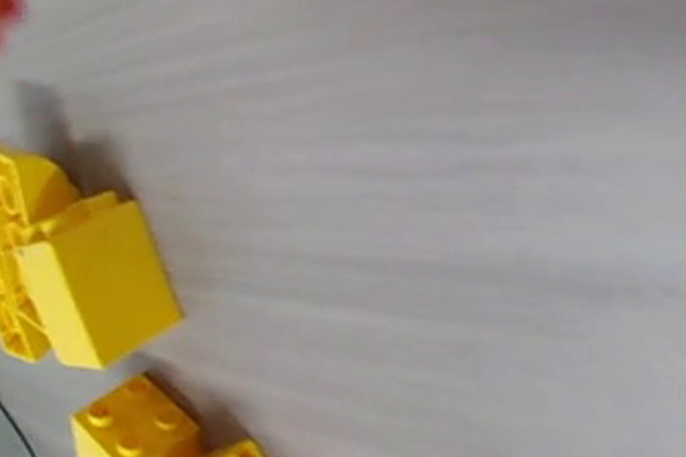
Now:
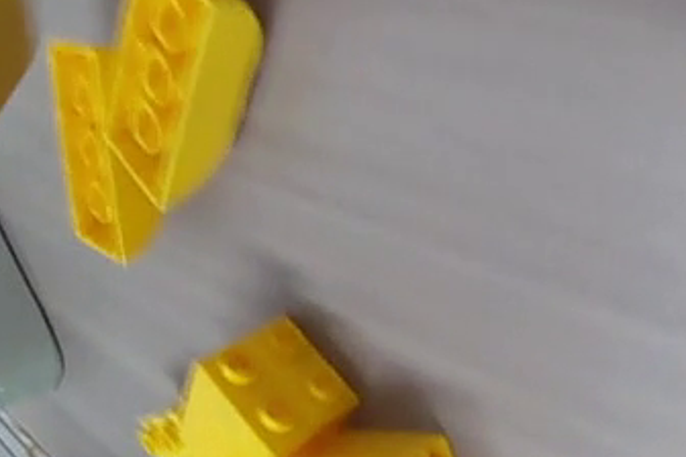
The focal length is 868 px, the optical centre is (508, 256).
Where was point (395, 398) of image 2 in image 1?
[220, 420]
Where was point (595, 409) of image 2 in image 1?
[318, 386]
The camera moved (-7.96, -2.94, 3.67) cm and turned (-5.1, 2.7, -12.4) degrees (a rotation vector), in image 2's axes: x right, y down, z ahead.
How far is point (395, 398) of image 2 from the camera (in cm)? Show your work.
Match in image 1: (220, 420)
Lens distortion: too large to triangulate
Estimated depth ~ 21.3 cm
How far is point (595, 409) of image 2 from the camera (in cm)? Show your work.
Match in image 1: (318, 386)
Lens distortion: small
With the camera's turn undone = (318, 386) rotated by (5.1, -2.7, 12.4) degrees = (261, 261)
Shift in x = 261 - 595 = -334 px
Pixels from centre = 261 - 508 = -247 px
Depth = (focal length * move right - pixels from centre * move ahead) / shift = (868 * (-7.96) - (-247) * 3.67) / (-334) = (-6909.28 - (-906.49)) / (-334) = -6002.79 / (-334) = 18.0 cm
